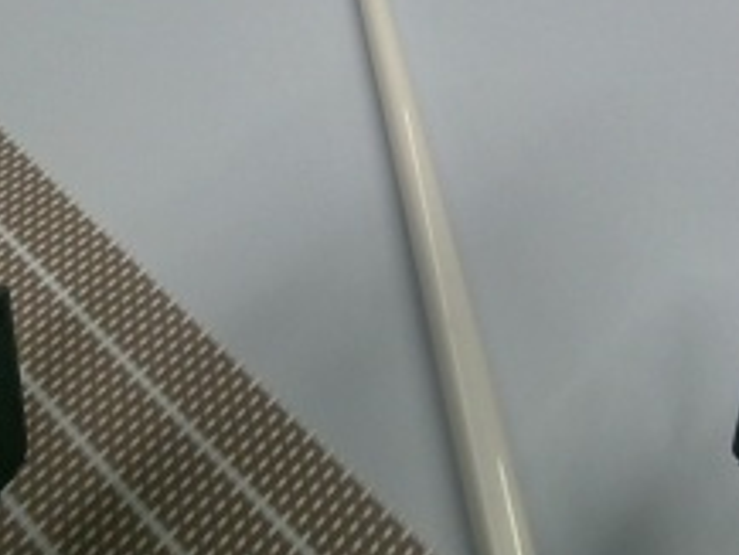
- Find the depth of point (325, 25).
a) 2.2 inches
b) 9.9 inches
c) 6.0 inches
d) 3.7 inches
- c) 6.0 inches
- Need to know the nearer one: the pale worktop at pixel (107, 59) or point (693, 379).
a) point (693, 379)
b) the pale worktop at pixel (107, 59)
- a) point (693, 379)
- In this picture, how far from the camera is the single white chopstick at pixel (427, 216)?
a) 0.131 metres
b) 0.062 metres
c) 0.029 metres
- a) 0.131 metres
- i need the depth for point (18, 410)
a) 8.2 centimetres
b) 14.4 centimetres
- a) 8.2 centimetres
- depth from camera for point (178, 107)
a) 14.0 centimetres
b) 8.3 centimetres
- a) 14.0 centimetres
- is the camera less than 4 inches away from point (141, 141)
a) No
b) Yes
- a) No
